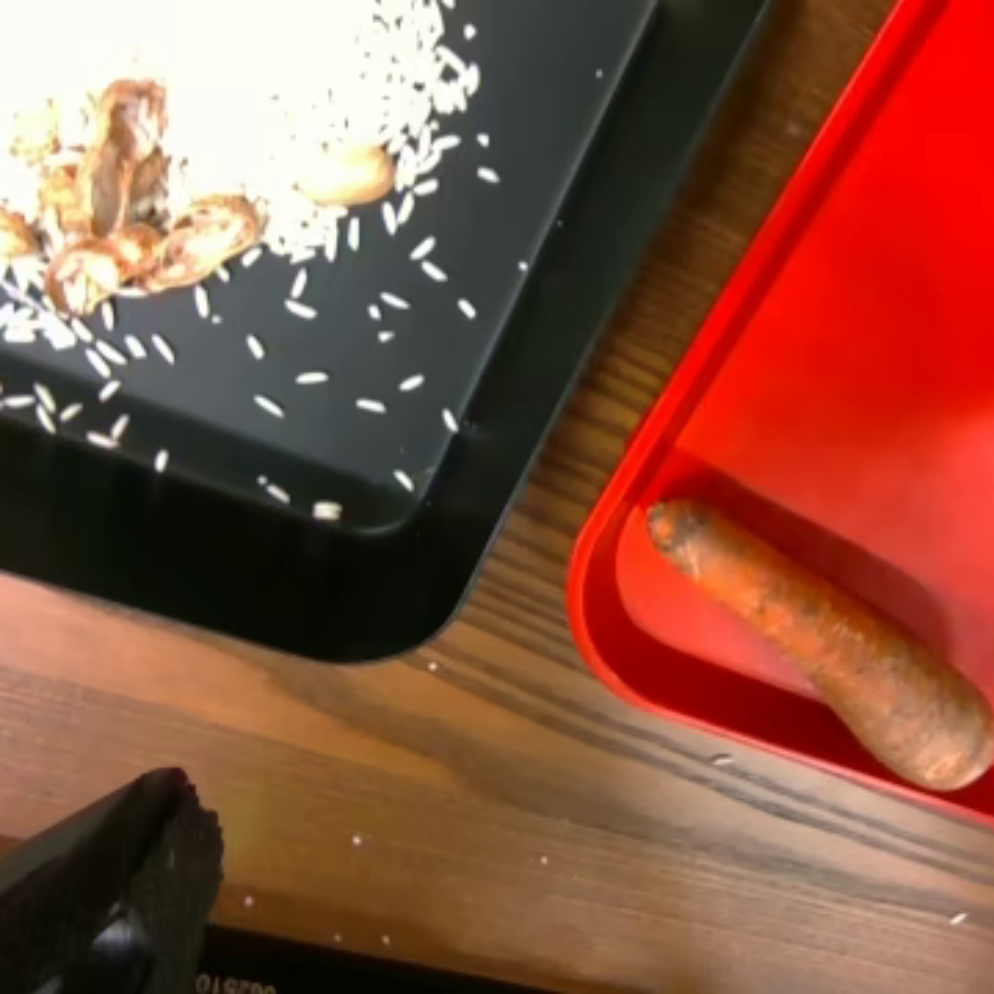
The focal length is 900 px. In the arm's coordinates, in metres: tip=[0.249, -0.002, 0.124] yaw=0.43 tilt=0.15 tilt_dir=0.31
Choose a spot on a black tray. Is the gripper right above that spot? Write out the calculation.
Black tray: at (285, 498)
Where the gripper would land: (539, 437)
Error right in the picture ≈ -0.060 m
Error up in the picture ≈ -0.026 m
Picture right, in the arm's axes = (cos(yaw), sin(yaw)) = (cos(0.43), sin(0.43)) = (0.909, 0.417)
Picture up, in the arm's axes = (-sin(yaw), cos(yaw)) = (-0.417, 0.909)
Move = error right × picture right + error up × picture up = -0.060 × (0.909, 0.417) + (-0.026) × (-0.417, 0.909) = (-0.044, -0.049) m
Target = tip + move = (0.249, -0.002) + (-0.044, -0.049) = (0.205, -0.051) m
Length of the move = √((-0.044)² + (-0.049)²) = 0.066 m
Lined up (within 0.02 m)? 0.066 ≥ 0.02, so no
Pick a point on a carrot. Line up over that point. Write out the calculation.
Carrot: at (821, 644)
Where the gripper would land: (539, 437)
Error right in the picture ≈ 0.073 m
Error up in the picture ≈ -0.067 m
Picture right, in the arm's axes = (cos(yaw), sin(yaw)) = (cos(0.43), sin(0.43)) = (0.909, 0.417)
Picture up, in the arm's axes = (-sin(yaw), cos(yaw)) = (-0.417, 0.909)
Move = error right × picture right + error up × picture up = 0.073 × (0.909, 0.417) + (-0.067) × (-0.417, 0.909) = (0.094, -0.030) m
Target = tip + move = (0.249, -0.002) + (0.094, -0.030) = (0.343, -0.032) m
Length of the move = √(0.094² + (-0.030)²) = 0.099 m
Lined up before the move (within 0.02 m)? 0.099 ≥ 0.02, so no
